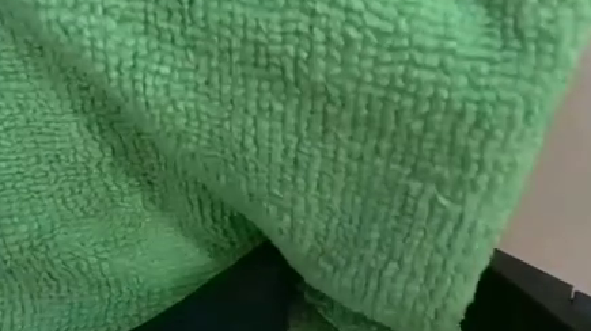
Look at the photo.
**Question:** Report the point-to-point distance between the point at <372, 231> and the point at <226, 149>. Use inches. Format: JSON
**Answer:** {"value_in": 1.1}

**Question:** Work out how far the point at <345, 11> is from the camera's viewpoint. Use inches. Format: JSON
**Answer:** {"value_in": 2.6}

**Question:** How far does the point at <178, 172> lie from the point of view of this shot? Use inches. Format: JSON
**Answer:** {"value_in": 3.4}

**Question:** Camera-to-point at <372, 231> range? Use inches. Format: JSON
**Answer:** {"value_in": 3.0}

